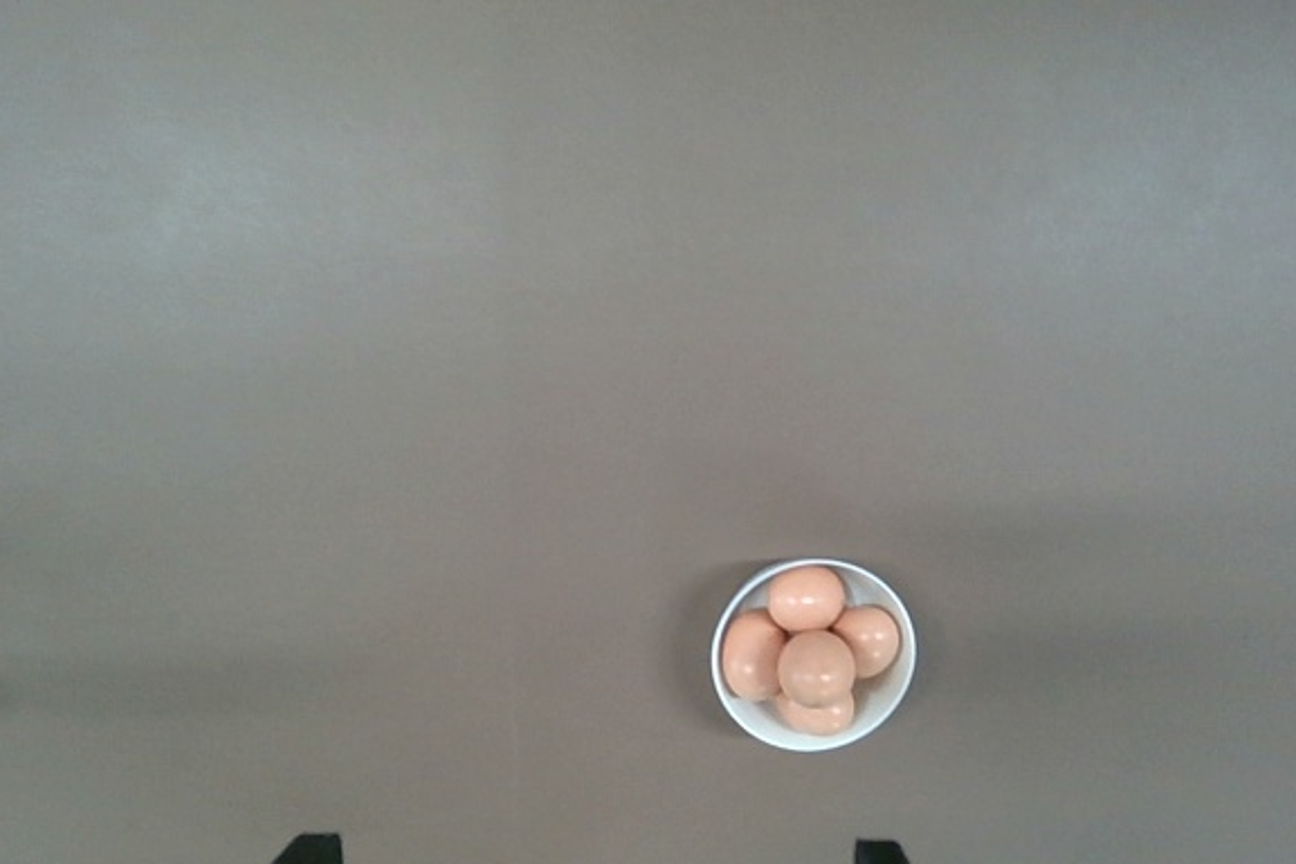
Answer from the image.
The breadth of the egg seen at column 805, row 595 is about 4.6 centimeters.
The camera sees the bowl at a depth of 52.2 centimeters.
